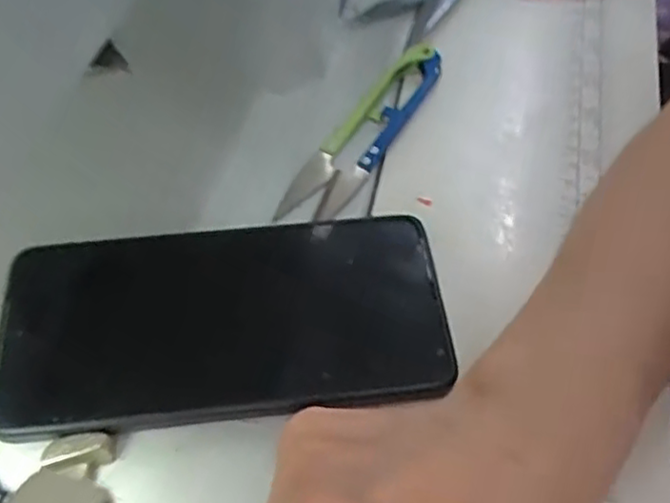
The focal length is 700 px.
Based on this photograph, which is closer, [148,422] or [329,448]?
[329,448]

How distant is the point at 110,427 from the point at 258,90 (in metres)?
0.159

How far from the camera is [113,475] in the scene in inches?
9.39

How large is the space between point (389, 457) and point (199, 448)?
0.267ft

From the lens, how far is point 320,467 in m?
0.182

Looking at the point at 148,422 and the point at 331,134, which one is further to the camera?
the point at 331,134

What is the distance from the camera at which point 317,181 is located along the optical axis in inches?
12.24

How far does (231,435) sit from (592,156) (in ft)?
0.666

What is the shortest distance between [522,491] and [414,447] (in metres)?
0.031

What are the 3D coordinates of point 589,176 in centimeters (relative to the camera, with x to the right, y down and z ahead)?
(11.3, -3.3, 31.1)

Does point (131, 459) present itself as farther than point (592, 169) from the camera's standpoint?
No

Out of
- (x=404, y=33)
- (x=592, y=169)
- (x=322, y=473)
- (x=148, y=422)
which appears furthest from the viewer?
(x=404, y=33)

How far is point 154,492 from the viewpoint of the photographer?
235 mm

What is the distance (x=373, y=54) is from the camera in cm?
34.5

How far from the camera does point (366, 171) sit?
0.308 meters

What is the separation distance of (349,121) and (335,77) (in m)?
0.026

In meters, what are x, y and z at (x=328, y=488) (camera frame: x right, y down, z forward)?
(-0.002, 0.060, 0.177)

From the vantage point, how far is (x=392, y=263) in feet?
0.921

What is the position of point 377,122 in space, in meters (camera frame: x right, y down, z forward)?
(0.020, -0.060, 0.327)

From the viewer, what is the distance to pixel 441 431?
0.653 ft

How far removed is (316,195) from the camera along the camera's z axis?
306 millimetres

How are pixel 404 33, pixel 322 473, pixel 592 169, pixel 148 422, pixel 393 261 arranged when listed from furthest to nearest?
pixel 404 33, pixel 592 169, pixel 393 261, pixel 148 422, pixel 322 473

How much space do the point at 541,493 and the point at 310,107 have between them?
203 mm
